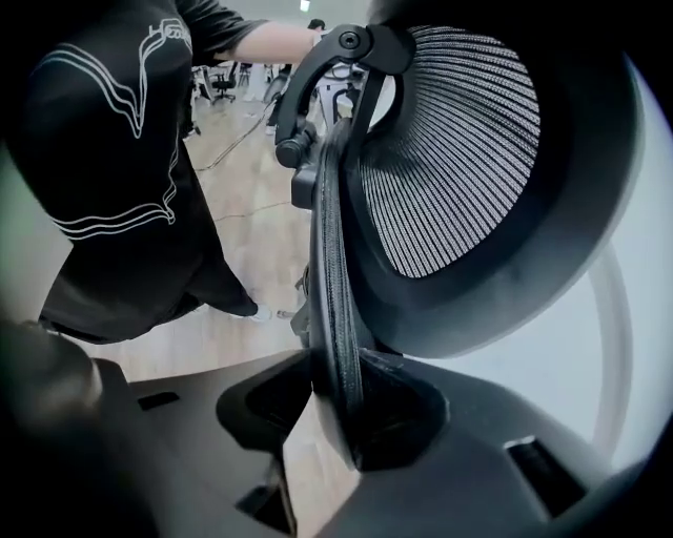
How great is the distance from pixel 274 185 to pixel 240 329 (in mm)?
1289

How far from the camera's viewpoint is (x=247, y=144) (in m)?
1.527

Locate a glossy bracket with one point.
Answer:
(314,63)

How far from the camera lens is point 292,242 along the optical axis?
1203 millimetres

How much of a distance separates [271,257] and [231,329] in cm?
54.4

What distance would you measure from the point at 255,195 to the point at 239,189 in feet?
0.568

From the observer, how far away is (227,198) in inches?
45.16

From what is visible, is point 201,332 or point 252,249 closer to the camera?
point 201,332

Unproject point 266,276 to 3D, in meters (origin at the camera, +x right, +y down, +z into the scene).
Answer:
(-0.472, 0.054, 1.027)

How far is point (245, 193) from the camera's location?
122.6cm

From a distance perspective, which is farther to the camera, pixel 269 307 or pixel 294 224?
pixel 294 224

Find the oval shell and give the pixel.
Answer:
[463, 158]

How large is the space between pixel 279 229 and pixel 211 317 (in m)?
0.792

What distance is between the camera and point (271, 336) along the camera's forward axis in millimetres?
908

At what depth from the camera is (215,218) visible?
1041 mm

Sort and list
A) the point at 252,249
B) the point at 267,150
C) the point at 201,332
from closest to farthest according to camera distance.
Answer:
the point at 201,332, the point at 252,249, the point at 267,150

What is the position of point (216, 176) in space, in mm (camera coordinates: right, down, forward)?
(-1162, -902, 1192)

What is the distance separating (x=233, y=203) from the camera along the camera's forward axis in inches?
45.30

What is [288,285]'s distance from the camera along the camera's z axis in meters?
1.065
